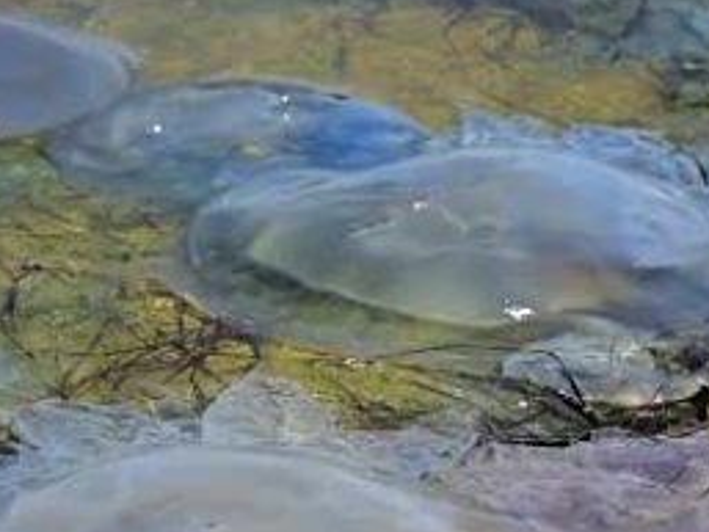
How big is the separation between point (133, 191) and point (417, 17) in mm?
1151

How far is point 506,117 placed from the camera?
4741mm

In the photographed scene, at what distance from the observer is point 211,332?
384 centimetres

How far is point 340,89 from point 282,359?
119cm

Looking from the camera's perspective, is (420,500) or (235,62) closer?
(420,500)

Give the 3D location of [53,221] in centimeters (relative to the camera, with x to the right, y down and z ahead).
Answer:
(-48, -7, 427)

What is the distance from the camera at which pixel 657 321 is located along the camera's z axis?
152 inches

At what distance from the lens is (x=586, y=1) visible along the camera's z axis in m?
5.48

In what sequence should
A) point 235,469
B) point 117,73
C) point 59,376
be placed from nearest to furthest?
point 235,469 < point 59,376 < point 117,73

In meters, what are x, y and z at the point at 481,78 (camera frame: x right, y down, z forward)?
(0.24, -0.35, 4.97)

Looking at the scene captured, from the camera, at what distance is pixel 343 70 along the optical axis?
16.5 feet

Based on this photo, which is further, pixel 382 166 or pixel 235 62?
pixel 235 62

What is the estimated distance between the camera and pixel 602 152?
4.52m

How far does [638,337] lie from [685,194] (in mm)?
508

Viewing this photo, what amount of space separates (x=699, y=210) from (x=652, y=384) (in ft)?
1.86

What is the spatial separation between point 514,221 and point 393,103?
2.93 feet

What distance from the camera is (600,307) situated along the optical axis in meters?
3.88

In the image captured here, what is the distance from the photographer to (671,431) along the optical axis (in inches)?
140

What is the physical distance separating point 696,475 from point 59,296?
1.13 metres

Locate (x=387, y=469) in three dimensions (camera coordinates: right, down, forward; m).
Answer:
(0.04, 0.26, 3.35)

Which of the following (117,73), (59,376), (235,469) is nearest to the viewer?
(235,469)

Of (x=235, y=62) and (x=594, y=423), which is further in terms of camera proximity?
(x=235, y=62)

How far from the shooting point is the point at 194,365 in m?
3.75
